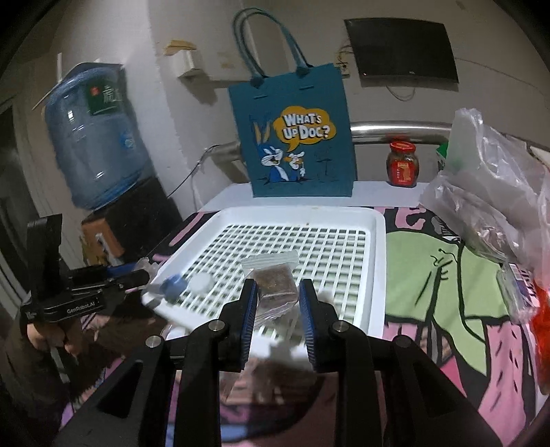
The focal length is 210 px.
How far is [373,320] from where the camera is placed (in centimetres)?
16.4

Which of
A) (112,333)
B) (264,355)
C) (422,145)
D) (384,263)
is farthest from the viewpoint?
(422,145)

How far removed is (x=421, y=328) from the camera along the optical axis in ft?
0.548

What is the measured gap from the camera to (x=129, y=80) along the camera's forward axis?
0.418 metres

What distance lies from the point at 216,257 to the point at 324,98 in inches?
14.77

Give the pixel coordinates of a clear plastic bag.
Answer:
(488, 193)

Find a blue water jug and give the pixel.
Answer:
(93, 138)

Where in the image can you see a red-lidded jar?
(402,165)

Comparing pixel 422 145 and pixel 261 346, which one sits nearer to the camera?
pixel 261 346

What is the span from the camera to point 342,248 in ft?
0.952

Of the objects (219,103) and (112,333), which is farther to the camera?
(219,103)

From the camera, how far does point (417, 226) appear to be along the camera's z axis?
29.9cm

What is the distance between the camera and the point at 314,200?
1.542ft

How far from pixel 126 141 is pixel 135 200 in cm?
16.5

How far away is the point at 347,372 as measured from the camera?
51mm

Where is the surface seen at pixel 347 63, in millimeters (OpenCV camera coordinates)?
(493, -1159, 1062)

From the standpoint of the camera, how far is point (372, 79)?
42.02 inches

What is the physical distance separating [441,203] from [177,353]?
1.261ft

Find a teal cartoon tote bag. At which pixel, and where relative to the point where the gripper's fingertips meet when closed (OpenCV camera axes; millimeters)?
[296,138], offset (43, -246, 314)

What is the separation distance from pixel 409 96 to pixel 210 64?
1.304 metres

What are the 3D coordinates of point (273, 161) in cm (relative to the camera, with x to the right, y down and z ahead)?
(-0.8, -16.8, 49.2)

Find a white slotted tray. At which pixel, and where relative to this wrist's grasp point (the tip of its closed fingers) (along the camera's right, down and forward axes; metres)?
(375, 261), offset (0.112, -0.001, 0.093)
